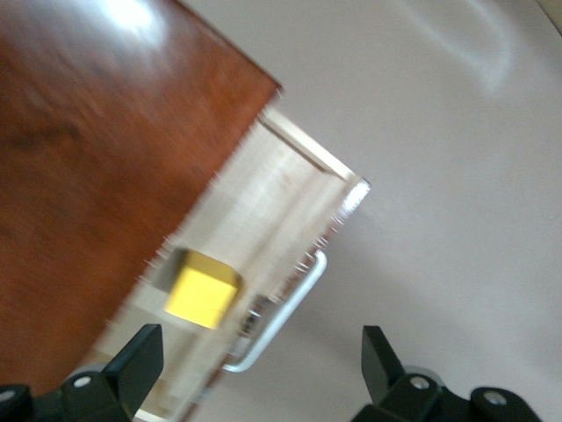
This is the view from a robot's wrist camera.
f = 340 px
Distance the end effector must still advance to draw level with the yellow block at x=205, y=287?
16.0 centimeters
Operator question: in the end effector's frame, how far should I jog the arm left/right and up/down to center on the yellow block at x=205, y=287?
left: 6.5 centimeters; down: 2.2 centimeters
